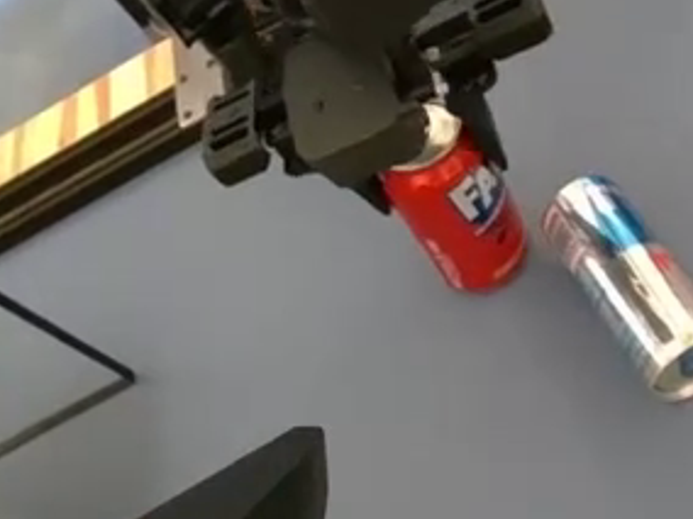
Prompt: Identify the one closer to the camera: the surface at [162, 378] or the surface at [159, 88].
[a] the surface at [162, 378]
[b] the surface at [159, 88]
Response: [a]

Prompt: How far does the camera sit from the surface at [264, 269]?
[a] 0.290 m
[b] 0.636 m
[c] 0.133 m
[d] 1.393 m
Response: [b]

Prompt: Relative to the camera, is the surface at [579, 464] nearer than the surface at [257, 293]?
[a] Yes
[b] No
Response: [a]

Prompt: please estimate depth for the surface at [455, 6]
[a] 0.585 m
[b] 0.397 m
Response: [b]

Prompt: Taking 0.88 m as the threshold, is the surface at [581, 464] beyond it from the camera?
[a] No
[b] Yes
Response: [a]

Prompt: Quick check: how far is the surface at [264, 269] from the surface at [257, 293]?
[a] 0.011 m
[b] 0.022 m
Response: [b]

